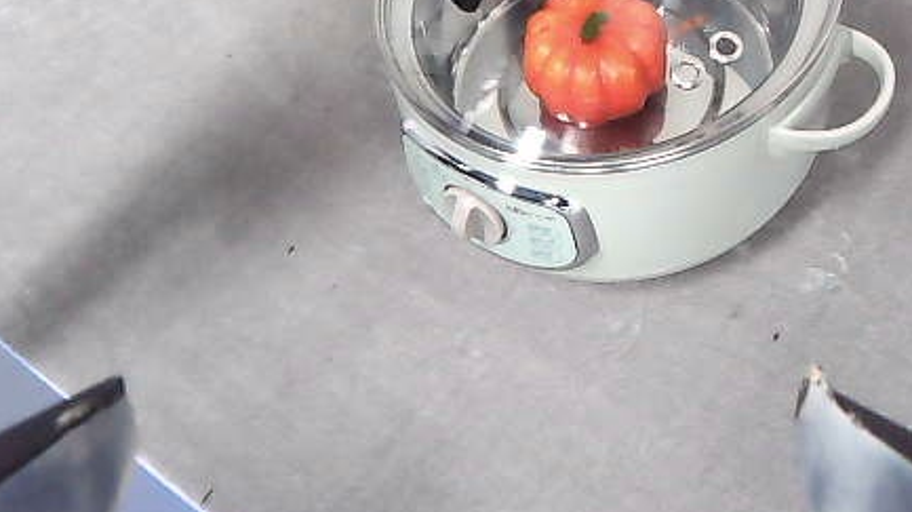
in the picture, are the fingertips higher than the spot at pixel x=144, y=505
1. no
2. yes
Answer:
2
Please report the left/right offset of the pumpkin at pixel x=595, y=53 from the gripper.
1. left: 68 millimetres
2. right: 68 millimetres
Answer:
2
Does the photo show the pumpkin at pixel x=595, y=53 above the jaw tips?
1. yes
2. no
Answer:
1
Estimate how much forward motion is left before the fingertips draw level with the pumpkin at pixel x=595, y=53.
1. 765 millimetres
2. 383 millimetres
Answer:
2
